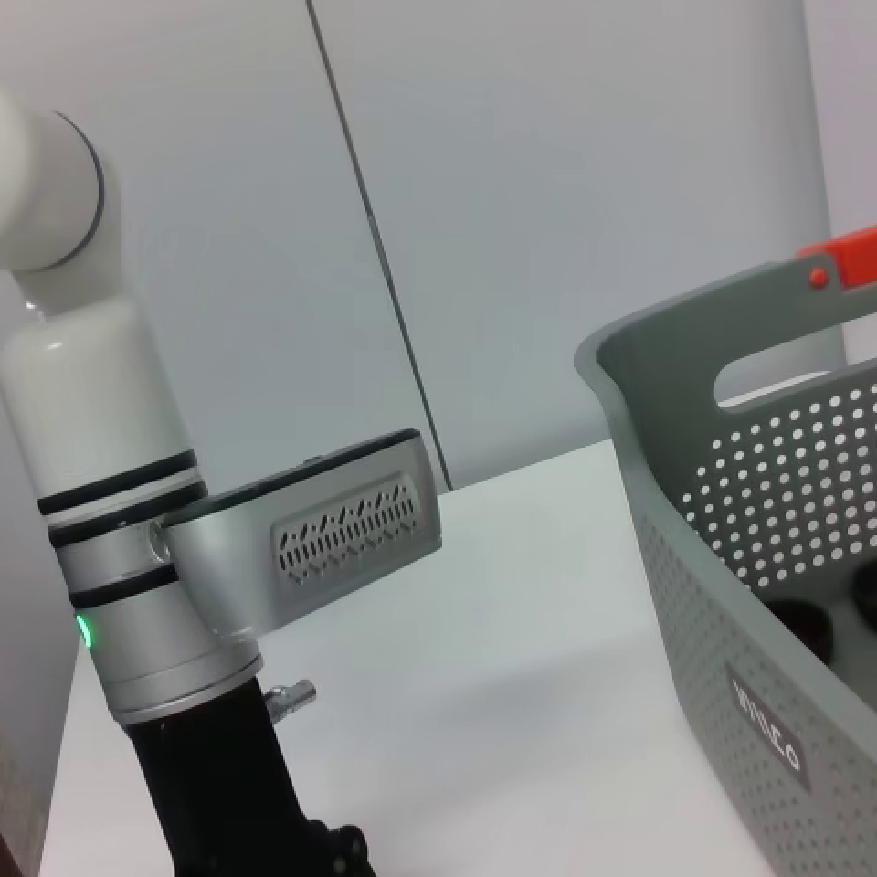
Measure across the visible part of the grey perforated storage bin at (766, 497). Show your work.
Actual size ~ 24.6 cm
Edge pixels: (757, 271), (757, 841)
Apparent size = 841 - 271 = 570 px
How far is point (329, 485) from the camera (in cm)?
39.3
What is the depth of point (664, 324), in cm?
49.9
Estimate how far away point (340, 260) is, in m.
0.759
